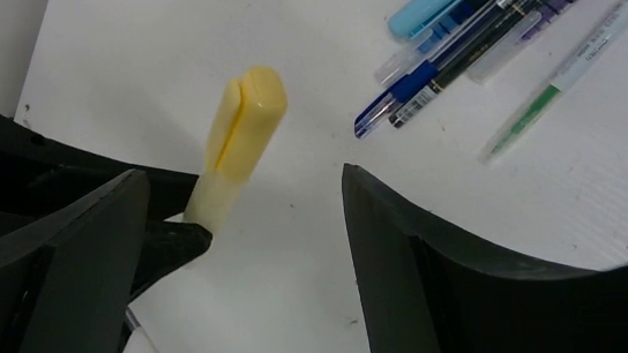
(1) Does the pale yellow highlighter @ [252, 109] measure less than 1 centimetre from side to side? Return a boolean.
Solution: false
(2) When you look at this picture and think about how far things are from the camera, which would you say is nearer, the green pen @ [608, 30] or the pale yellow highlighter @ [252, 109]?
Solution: the pale yellow highlighter
